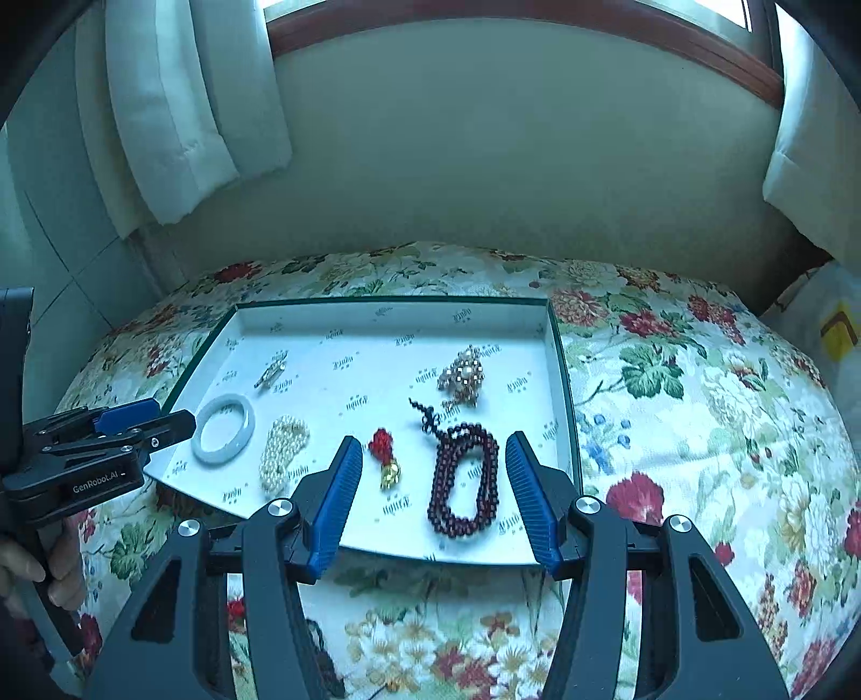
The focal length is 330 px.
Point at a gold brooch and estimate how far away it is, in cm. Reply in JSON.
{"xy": [462, 377], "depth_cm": 24.1}
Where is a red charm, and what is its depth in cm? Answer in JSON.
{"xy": [383, 449], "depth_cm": 21.3}
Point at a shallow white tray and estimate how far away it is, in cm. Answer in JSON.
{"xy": [388, 312], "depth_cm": 30.2}
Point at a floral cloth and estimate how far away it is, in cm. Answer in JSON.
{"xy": [699, 404], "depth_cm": 21.8}
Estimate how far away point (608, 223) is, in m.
0.428
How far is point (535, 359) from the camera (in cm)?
26.9
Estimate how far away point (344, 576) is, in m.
0.164
